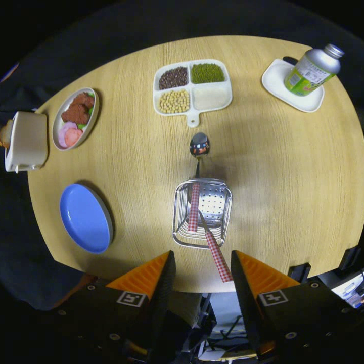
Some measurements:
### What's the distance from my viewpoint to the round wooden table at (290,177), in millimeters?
Depth: 257 mm.

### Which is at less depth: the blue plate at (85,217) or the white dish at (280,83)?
The closer one is the white dish.

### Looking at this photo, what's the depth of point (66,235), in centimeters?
Roughly 43.5 cm from the viewpoint.

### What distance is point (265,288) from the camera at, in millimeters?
That's 68 mm.

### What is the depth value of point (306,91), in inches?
Estimated at 7.9 in.

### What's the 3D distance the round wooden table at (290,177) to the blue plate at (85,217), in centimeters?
Looks like 49.1 cm.

